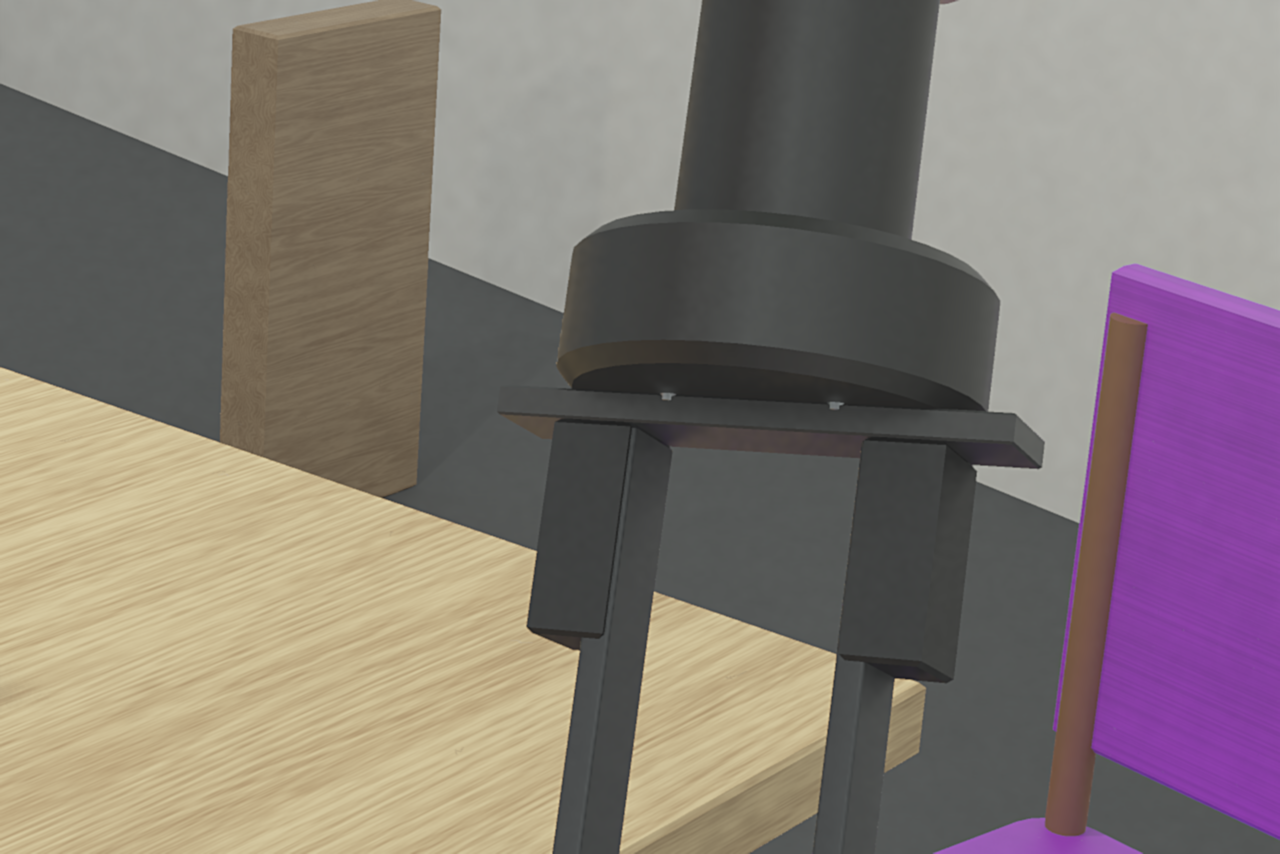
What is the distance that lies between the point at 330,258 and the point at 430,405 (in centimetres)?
58.9

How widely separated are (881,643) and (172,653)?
0.58m

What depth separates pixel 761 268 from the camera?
0.56 m

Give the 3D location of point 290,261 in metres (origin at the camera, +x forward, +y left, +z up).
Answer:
(3.598, 0.408, 0.193)

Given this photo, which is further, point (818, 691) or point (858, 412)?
point (818, 691)

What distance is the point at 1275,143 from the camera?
3.64m

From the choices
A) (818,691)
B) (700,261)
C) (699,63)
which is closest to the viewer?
(700,261)

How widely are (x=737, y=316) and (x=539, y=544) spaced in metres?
0.07

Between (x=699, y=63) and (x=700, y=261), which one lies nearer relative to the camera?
(x=700, y=261)

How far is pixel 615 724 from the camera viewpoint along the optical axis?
1.950ft

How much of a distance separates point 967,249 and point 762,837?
9.910 feet

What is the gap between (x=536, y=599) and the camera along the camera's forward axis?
0.59 meters

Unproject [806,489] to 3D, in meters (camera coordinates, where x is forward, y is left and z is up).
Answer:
(4.008, -0.216, -0.081)

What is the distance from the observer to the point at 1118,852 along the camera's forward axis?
204.8 cm

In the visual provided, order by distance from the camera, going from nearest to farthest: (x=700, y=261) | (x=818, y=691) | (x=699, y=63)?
(x=700, y=261) < (x=699, y=63) < (x=818, y=691)

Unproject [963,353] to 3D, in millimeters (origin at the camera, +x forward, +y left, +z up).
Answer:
(576, -60, 14)

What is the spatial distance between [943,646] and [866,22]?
0.394ft

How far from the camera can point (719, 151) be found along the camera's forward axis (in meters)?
0.59

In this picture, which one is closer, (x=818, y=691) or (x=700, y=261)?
(x=700, y=261)

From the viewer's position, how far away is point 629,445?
596 mm

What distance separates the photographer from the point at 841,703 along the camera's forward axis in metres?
0.57

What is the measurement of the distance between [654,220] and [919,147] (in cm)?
6.2

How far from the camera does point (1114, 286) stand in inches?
77.36
